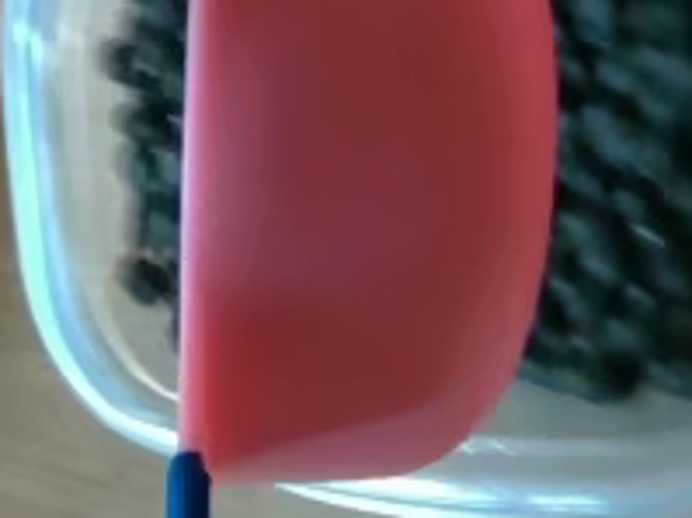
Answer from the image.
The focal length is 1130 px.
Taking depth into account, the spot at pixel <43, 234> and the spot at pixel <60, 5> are 0.05 m apart.
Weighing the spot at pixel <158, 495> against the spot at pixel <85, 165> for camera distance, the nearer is the spot at pixel <85, 165>.
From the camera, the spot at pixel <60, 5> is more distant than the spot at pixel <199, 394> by 0.11 m.
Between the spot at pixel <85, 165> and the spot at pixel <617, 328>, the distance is 0.11 m.
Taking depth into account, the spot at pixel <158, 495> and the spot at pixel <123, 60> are 0.14 m apart.
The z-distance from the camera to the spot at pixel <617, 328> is 0.18 m.
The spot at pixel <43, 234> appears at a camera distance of 0.22 m.
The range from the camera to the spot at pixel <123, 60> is 0.23 m.
